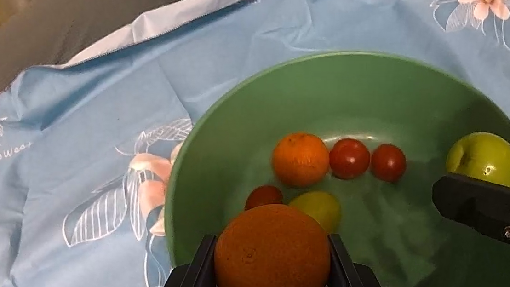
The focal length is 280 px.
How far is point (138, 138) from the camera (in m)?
0.280
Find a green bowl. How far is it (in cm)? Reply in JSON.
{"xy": [371, 97], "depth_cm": 20.6}
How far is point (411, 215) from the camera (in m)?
0.187
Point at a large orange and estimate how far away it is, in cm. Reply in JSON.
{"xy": [271, 256], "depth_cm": 9.1}
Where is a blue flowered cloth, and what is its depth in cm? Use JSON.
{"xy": [46, 180], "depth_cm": 26.7}
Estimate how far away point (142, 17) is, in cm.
37.2
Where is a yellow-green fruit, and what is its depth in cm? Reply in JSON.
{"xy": [322, 207], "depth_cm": 17.2}
